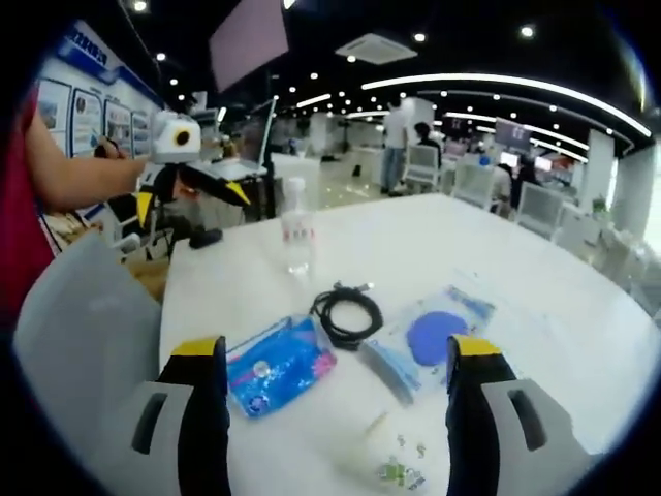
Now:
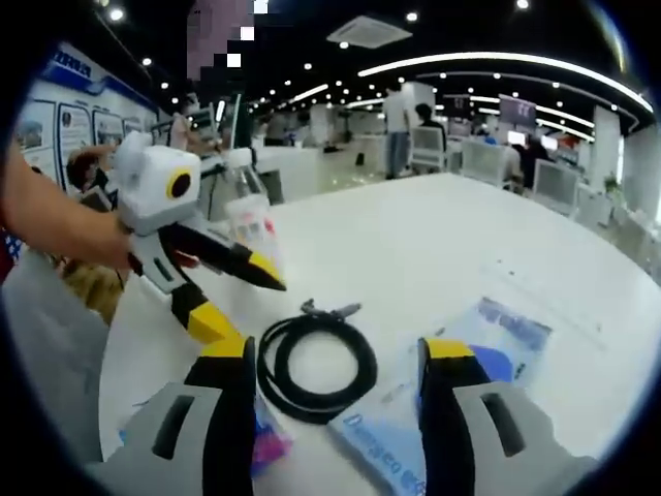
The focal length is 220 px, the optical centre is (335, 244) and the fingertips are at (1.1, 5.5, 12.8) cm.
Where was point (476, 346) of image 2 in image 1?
[444, 312]
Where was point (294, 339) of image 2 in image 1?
[332, 303]
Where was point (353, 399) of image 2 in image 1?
[371, 333]
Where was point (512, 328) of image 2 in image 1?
[469, 305]
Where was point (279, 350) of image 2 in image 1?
[324, 309]
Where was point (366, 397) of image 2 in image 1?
[378, 332]
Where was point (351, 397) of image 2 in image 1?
[369, 332]
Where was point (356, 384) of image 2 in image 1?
[372, 327]
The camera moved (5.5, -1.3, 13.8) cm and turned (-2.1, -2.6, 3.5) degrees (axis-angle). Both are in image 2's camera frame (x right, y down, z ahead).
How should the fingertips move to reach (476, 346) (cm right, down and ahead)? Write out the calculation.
Match in image 1: (444, 312)
Lens distortion: too large to triangulate
Depth by eye ≈ 15.9 cm
Right of the camera ≈ 13.4 cm
Down from the camera ≈ 9.7 cm
From the fingertips = (right, down, depth) − fingertips = (13.4, 9.7, 15.9) − (1.1, 5.5, 12.8) = (12.3, 4.2, 3.1) cm
Would the fingertips close on that exact spot? no
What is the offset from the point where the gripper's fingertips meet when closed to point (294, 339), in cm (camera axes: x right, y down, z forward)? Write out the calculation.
Match in image 1: (332, 303)
Lens distortion: too large to triangulate
Depth by eye ≈ 19.4 cm
Right of the camera ≈ -3.9 cm
Down from the camera ≈ 9.1 cm
From the fingertips = (right, down, depth) − fingertips = (-3.9, 9.1, 19.4) − (1.1, 5.5, 12.8) = (-5.0, 3.6, 6.6) cm
Would the fingertips close on that exact spot? no
